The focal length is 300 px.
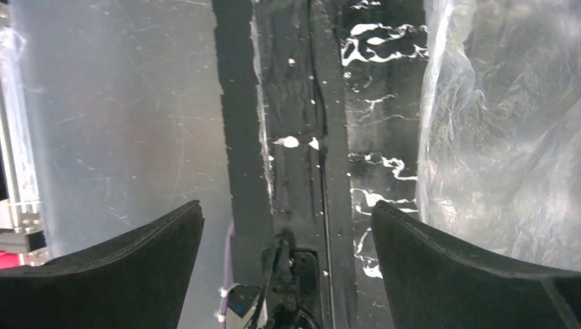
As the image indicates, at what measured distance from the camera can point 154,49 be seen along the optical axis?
1.303ft

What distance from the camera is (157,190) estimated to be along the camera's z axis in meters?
0.420

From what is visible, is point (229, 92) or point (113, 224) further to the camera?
point (113, 224)

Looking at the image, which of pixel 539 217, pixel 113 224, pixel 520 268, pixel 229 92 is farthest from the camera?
pixel 113 224

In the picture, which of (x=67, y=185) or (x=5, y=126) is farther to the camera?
(x=5, y=126)

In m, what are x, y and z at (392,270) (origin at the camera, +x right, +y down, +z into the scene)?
(0.041, 0.043, 0.120)

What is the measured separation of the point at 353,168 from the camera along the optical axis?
32.5 centimetres

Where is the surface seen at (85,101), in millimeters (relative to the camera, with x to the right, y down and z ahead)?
(-313, -96, 452)

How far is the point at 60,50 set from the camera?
460mm

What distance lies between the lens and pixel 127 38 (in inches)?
16.18

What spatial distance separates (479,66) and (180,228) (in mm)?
294

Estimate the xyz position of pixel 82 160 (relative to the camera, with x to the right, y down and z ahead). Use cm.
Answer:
(-32.7, -0.7, 46.6)

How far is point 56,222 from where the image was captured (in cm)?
50.5

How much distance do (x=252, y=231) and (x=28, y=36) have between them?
0.489 metres

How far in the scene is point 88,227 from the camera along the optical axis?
478 mm

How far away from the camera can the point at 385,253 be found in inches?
5.01

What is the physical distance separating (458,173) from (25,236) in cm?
66.5

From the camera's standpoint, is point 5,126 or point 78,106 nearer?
point 78,106

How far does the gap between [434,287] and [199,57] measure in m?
0.371

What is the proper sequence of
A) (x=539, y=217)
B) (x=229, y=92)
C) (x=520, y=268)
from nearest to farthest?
(x=520, y=268) → (x=539, y=217) → (x=229, y=92)

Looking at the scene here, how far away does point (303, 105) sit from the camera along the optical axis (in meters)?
0.338

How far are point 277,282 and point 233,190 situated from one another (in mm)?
125

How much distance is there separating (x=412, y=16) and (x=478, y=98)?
101mm
